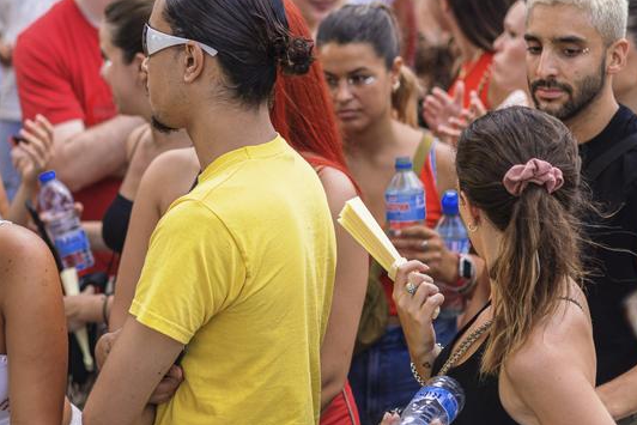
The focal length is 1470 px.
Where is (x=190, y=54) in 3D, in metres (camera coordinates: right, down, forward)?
(-0.26, -0.32, 2.95)

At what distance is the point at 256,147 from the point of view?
299 cm

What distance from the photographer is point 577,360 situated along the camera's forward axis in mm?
2965

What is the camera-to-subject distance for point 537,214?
3061mm

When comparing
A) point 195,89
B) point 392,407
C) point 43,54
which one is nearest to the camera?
point 195,89

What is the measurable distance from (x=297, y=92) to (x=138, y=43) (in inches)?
33.7

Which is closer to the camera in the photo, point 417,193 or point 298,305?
point 298,305

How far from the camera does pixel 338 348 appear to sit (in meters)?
3.33

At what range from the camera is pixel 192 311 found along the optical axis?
2.82 metres

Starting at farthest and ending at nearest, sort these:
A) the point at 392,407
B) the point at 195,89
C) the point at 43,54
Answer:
1. the point at 43,54
2. the point at 392,407
3. the point at 195,89

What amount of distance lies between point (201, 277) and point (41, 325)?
53 centimetres

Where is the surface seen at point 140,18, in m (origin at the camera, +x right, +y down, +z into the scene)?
(-0.51, -0.56, 4.19)

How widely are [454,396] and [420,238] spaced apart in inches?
47.0

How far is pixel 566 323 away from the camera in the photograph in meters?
3.00

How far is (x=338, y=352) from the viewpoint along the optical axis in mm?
3331

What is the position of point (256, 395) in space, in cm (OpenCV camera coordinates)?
(-13, 37, 299)

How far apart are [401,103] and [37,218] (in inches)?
55.1

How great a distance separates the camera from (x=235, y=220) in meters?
2.84

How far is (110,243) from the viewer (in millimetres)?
4345

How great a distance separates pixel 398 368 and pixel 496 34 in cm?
189

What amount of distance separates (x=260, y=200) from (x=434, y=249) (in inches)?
55.3

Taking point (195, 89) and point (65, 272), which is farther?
point (65, 272)
